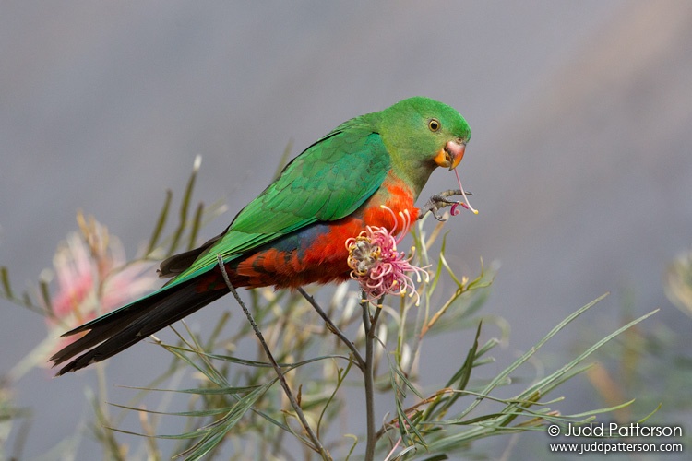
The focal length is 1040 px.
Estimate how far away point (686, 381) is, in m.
1.09
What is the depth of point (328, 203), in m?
0.82
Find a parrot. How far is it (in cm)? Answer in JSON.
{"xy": [297, 221], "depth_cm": 81.7}
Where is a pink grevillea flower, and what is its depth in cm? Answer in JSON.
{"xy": [93, 277], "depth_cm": 97.7}
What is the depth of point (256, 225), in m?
0.82
